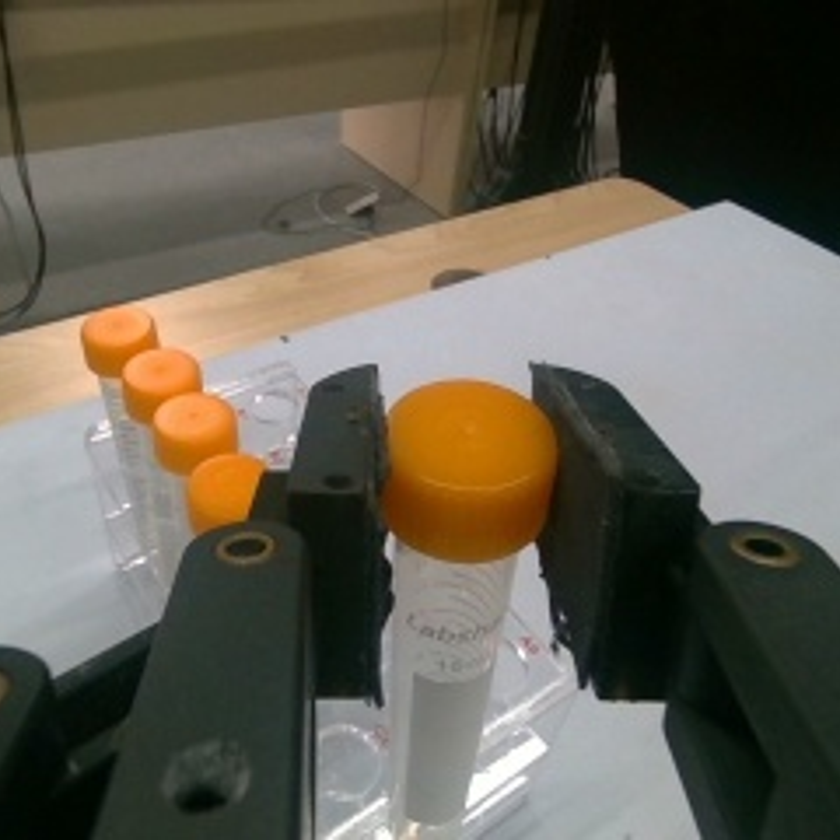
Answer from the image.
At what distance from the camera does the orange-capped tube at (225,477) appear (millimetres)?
Roughly 173 millimetres.
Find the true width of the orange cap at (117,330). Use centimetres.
Around 2.1 centimetres across.
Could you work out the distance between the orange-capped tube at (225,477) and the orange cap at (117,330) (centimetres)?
approx 6.8 centimetres
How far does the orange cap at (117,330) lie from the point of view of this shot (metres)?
It's 0.214 metres away.
